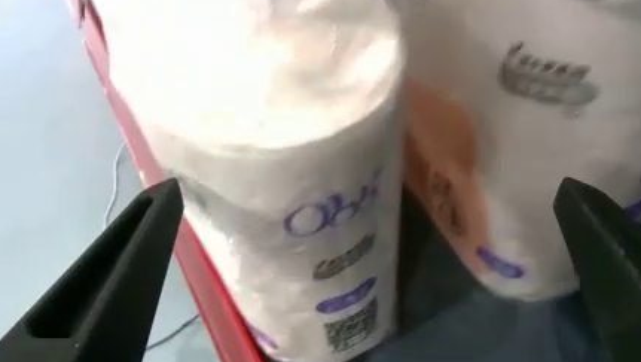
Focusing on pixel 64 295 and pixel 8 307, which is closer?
pixel 64 295

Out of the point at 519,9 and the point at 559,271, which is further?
the point at 559,271

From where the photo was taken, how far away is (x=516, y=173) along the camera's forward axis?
0.600ft

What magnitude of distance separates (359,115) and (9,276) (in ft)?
4.916

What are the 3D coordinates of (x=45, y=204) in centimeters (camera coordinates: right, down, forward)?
(-80.7, 7.1, 142.6)

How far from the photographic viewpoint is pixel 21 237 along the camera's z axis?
1.372m

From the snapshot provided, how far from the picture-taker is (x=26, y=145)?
5.060 ft

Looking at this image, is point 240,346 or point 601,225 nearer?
point 601,225

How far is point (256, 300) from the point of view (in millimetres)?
168

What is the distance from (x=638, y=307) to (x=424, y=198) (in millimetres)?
172

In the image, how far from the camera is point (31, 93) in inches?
64.70

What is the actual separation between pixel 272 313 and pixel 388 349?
71 mm

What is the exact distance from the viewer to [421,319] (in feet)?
0.731

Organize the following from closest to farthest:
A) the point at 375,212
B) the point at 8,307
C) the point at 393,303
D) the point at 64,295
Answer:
1. the point at 64,295
2. the point at 375,212
3. the point at 393,303
4. the point at 8,307

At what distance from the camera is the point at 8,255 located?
1.345m

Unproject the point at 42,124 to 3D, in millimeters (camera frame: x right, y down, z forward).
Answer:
(-897, -180, 1584)

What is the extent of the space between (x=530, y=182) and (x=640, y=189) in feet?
0.123

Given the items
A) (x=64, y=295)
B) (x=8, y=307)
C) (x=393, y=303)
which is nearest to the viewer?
(x=64, y=295)

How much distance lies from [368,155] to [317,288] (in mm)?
57

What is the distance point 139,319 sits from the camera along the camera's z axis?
0.315 feet

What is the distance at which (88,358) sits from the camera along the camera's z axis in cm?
7.7

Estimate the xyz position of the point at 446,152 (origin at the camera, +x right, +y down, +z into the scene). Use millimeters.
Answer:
(55, -12, 214)

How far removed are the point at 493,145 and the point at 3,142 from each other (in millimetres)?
1734
